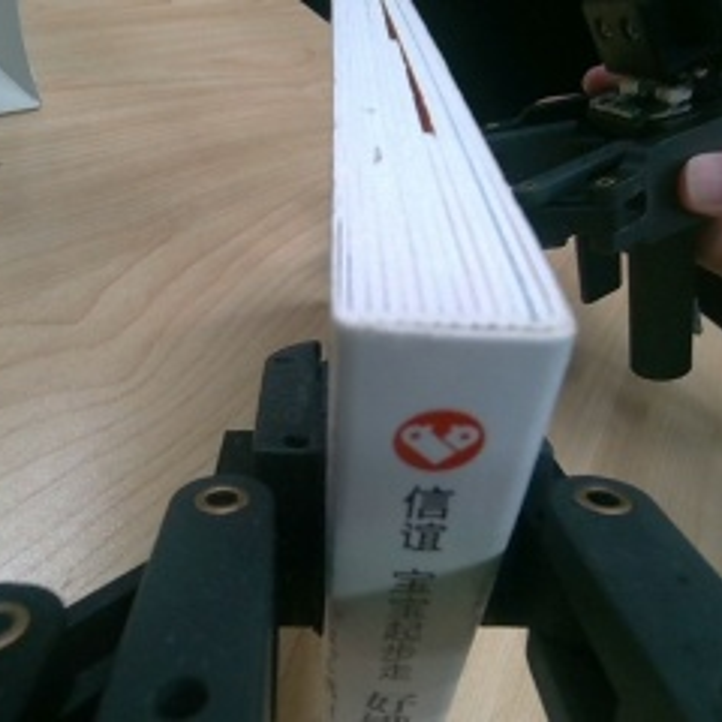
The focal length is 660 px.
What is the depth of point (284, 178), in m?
0.31
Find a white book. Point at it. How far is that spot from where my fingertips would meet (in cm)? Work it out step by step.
Where the fingertips would meet: pixel (360, 404), depth ≈ 11.4 cm
White book: pixel (446, 302), depth ≈ 5.5 cm
Forward = object depth - fingertip depth = 5.5 - 11.4 = -5.9 cm
Right of the fingertips ≈ 0.2 cm
Down from the fingertips ≈ -1.2 cm
Total distance = √(forward² + right² + down²) = √((-5.9)² + 0.2² + (-1.2)²) = 6.0 cm
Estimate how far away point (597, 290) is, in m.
0.23
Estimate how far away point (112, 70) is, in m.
0.30
